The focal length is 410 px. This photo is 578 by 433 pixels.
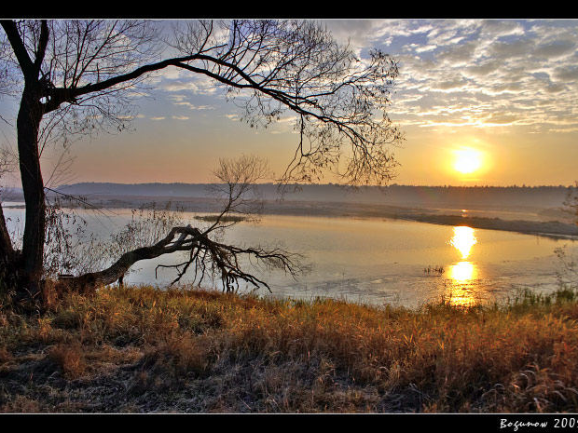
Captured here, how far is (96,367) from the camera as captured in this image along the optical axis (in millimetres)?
5016

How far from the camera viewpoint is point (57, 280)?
8.10m

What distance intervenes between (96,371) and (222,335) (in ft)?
5.33

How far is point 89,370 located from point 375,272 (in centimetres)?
1187

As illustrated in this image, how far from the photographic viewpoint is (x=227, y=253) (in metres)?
10.7

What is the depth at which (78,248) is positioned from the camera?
40.0ft

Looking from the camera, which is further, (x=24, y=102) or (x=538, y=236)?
(x=538, y=236)

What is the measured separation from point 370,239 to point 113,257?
1492cm

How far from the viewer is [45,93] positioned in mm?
7678

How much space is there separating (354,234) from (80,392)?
849 inches

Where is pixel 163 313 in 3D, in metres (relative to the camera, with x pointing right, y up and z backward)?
(-2.10, -1.62, -6.77)

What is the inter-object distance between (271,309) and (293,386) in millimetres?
3817

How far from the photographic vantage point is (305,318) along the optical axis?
612 cm

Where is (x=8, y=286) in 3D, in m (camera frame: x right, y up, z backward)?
(-5.00, -1.25, -7.19)

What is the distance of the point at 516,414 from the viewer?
12.8 ft

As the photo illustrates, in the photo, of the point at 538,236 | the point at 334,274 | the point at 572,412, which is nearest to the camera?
the point at 572,412

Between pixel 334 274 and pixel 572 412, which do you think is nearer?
pixel 572 412

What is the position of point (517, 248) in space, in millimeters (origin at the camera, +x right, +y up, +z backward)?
(10334, -1435, -18447)

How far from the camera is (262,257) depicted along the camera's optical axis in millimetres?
10852

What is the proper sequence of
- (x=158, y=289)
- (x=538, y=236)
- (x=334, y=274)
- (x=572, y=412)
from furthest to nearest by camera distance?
(x=538, y=236)
(x=334, y=274)
(x=158, y=289)
(x=572, y=412)

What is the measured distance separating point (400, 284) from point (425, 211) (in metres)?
32.9

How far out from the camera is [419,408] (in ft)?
13.8

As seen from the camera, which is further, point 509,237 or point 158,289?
point 509,237
